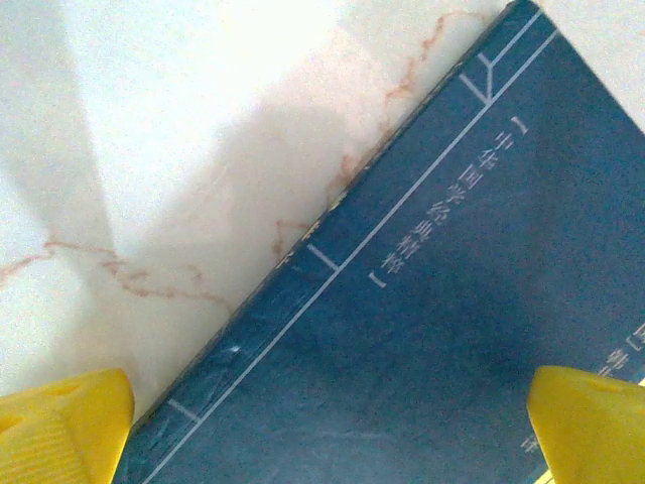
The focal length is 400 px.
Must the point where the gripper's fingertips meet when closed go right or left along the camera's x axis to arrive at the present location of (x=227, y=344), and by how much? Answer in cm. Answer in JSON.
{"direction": "left", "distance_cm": 2.4}

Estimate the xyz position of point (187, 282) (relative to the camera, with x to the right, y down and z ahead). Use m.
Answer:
(-0.033, 0.010, 0.097)

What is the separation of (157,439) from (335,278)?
57 millimetres

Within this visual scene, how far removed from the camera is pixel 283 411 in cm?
9.5

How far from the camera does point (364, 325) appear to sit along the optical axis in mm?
93

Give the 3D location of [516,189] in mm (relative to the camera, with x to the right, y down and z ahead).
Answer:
(44, -12, 90)

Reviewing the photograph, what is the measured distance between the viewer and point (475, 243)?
0.092m

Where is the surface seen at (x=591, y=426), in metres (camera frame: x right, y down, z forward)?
(0.050, 0.034, 0.073)

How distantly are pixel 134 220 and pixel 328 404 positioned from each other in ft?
0.209

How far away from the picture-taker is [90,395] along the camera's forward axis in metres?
0.079

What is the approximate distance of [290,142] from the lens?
0.303ft

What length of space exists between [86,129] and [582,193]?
0.115 metres

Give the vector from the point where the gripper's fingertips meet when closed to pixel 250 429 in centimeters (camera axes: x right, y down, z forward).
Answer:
(-1.9, 1.0, 0.2)

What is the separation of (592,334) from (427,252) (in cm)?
4.8

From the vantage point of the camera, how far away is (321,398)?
9.5cm

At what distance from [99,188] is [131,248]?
0.051 feet

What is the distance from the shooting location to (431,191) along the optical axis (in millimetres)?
89

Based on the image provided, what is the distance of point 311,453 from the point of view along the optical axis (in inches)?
3.83

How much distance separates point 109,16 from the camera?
0.276 feet

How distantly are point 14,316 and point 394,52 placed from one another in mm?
110

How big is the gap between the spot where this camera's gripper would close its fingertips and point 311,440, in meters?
0.015
